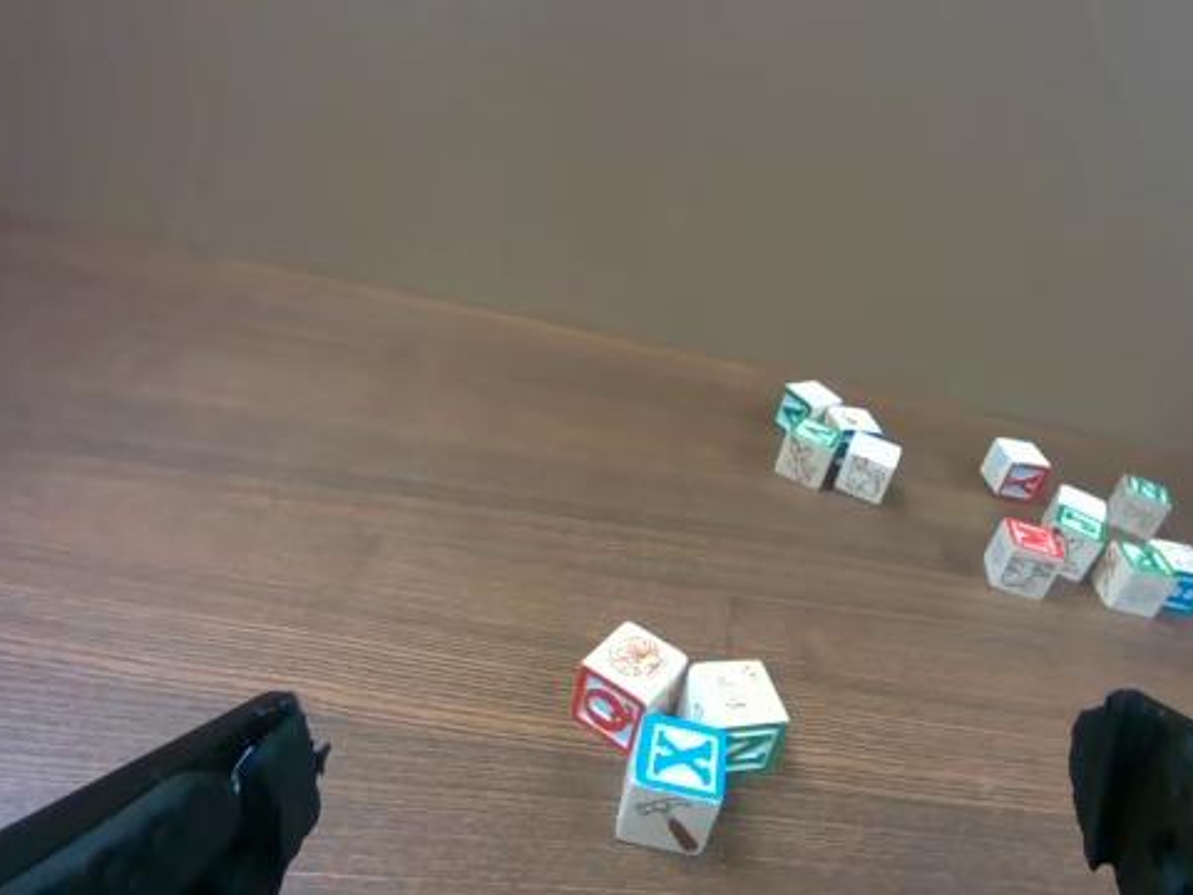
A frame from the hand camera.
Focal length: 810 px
Of the horse cube located at [632, 672] and the pale cube located at [1022, 558], the camera is farther from the pale cube.
